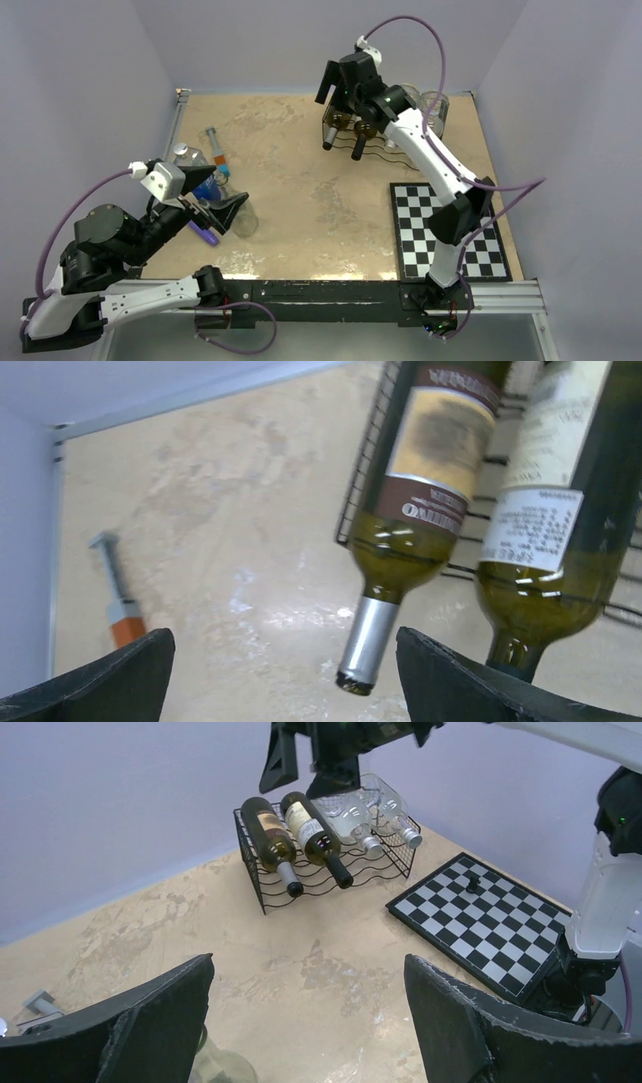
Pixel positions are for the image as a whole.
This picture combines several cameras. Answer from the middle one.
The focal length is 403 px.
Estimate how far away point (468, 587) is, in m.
0.399
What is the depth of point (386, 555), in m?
0.263
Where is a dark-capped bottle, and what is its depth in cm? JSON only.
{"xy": [575, 472], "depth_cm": 21.7}
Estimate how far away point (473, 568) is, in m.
0.397
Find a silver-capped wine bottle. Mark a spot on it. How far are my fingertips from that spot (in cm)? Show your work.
Where the fingertips would meet: at (280, 658), depth ≈ 14.8 cm
Silver-capped wine bottle: at (417, 462), depth ≈ 25.1 cm
Ahead = object depth − fingertip depth = 25.1 − 14.8 = 10.3 cm
Right of the fingertips ≈ 8.5 cm
Down from the fingertips ≈ -10.5 cm
Total distance = √(ahead² + right² + down²) = √(10.3² + 8.5² + (-10.5)²) = 17.0 cm
